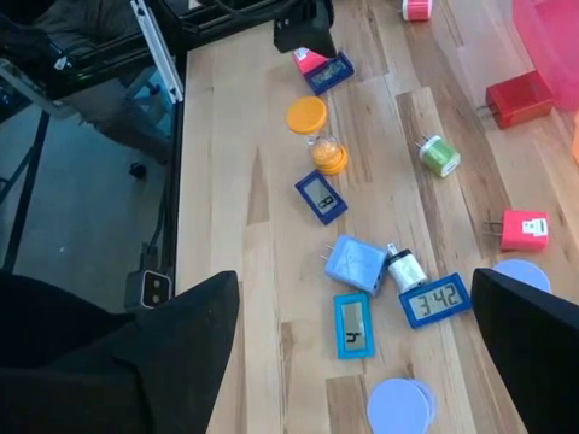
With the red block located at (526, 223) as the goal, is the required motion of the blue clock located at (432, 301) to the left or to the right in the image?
right
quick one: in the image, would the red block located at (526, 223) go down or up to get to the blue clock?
down
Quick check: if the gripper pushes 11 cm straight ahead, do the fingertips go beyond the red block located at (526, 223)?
no
